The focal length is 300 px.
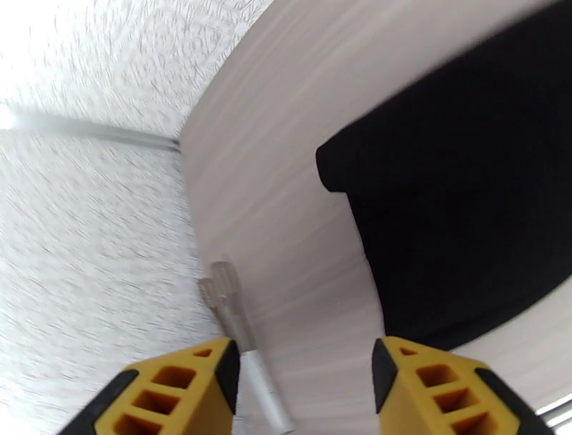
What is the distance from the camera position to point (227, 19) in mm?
479

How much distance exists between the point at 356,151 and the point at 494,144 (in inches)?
5.71

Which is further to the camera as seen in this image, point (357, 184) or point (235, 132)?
point (235, 132)

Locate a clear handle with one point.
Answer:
(232,311)

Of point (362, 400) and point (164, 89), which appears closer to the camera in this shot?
point (362, 400)

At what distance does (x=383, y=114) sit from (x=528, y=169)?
0.158 metres

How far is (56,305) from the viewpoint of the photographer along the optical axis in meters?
0.368

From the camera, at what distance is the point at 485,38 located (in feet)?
0.695

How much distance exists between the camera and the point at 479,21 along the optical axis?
0.705 feet

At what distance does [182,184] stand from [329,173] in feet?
1.253

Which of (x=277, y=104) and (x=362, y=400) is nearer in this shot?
(x=362, y=400)

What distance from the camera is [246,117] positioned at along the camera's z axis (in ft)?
1.506

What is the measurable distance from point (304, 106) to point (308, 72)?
5.0 cm

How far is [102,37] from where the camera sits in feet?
1.298

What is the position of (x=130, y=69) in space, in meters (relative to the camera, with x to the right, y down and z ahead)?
(-0.343, -0.288, 0.489)

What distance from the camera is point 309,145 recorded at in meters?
0.361

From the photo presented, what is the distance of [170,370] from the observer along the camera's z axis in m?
0.069

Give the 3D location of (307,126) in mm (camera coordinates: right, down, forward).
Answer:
(12, -103, 368)
